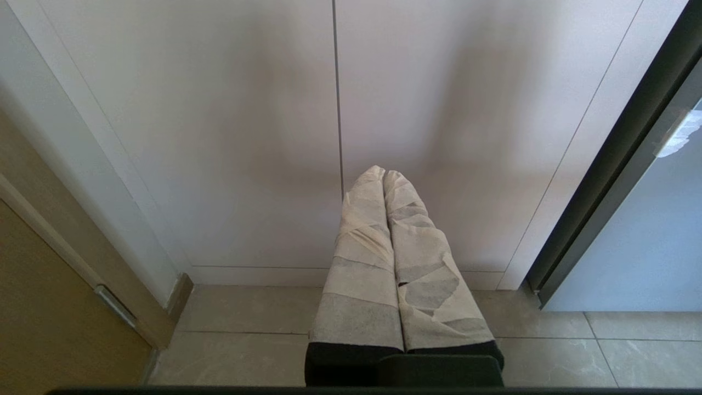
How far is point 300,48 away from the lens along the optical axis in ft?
1.945

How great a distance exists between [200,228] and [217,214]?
79 millimetres

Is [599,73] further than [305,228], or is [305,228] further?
[305,228]

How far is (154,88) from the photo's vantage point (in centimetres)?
64.3

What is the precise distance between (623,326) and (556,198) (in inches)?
19.89

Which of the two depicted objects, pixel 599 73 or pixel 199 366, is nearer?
pixel 599 73

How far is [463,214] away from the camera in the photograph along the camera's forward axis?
34.55 inches

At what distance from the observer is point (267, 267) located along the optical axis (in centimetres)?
105.4

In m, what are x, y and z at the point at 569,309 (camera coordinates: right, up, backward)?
(0.634, -0.311, -1.042)

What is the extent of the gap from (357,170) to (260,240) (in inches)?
14.24

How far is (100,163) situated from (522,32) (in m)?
0.813

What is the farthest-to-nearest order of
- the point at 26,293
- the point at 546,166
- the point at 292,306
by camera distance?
the point at 292,306, the point at 546,166, the point at 26,293

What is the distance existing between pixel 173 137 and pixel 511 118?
0.657 m

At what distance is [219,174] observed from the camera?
0.791 metres

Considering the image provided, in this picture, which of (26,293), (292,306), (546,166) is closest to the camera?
(26,293)

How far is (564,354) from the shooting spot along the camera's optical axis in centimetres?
97.7

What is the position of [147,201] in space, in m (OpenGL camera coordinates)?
(-0.476, 0.000, -0.853)

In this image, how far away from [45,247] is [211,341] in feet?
1.710

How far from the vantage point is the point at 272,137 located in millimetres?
722

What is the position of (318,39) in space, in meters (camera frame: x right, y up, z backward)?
(-0.051, 0.259, -0.582)

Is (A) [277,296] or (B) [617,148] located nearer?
(B) [617,148]

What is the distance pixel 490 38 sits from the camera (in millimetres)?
578

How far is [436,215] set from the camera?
88.3cm
